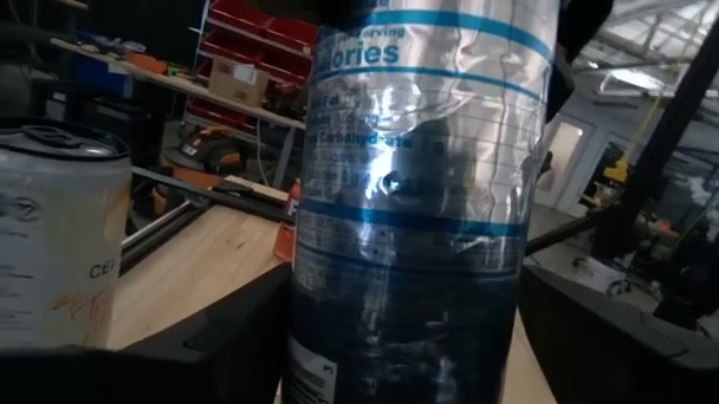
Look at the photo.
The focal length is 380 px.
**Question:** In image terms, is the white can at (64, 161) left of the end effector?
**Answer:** yes

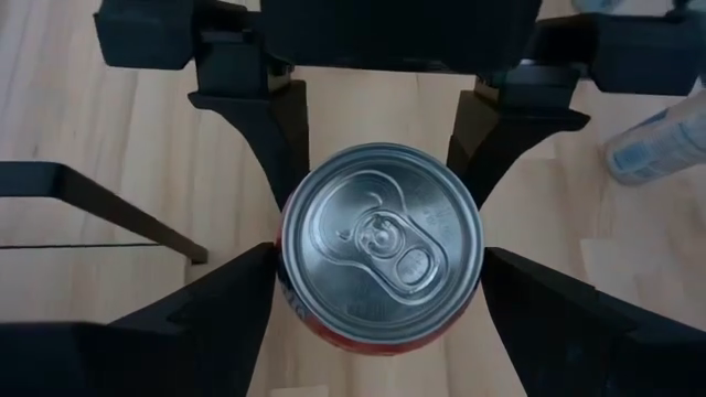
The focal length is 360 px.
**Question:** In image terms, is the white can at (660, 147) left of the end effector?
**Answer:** no

